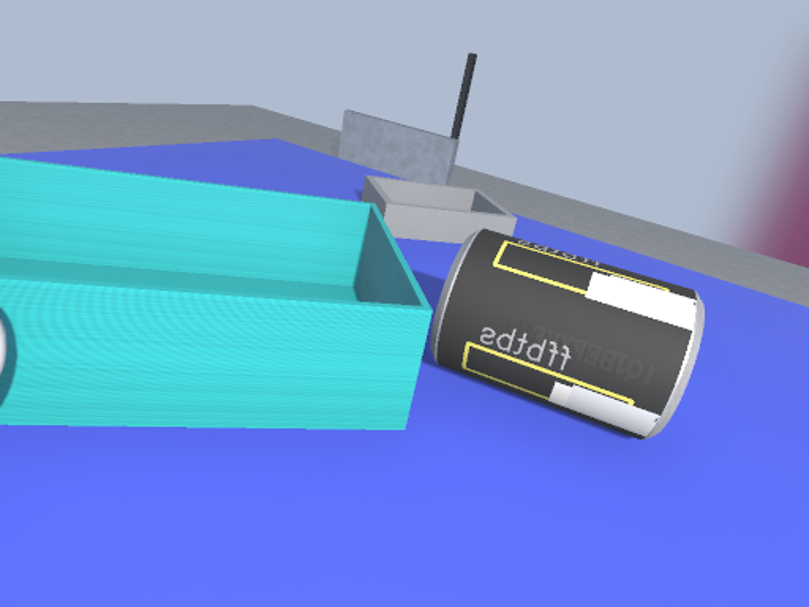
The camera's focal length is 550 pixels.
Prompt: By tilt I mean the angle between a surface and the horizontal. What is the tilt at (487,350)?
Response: 82°

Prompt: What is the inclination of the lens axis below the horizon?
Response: 25°

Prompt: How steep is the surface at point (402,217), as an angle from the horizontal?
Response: 90°

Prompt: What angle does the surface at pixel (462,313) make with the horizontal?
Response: 78°

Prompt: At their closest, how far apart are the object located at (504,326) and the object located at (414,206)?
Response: 162 millimeters

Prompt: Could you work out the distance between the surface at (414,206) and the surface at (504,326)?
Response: 241 millimeters

